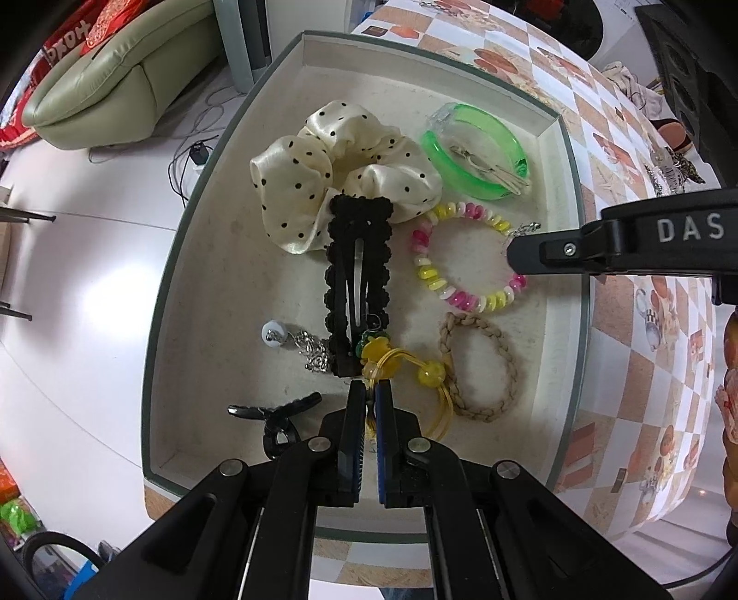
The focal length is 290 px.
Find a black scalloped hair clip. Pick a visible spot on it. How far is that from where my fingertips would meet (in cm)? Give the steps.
Where the fingertips would meet: at (371, 389), depth: about 13.1 cm
Black scalloped hair clip: at (360, 230), depth: about 11.7 cm
Ahead = object depth - fingertip depth = 11.7 - 13.1 = -1.4 cm
Right of the fingertips: about -0.5 cm
Down from the fingertips: about -7.1 cm
Total distance = sqrt(ahead^2 + right^2 + down^2) = sqrt((-1.4)^2 + (-0.5)^2 + (-7.1)^2) = 7.3 cm
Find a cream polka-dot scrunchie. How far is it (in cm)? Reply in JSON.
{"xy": [344, 151], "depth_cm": 11.7}
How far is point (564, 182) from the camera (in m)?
0.150
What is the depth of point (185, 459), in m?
0.113
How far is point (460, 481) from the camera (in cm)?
6.1
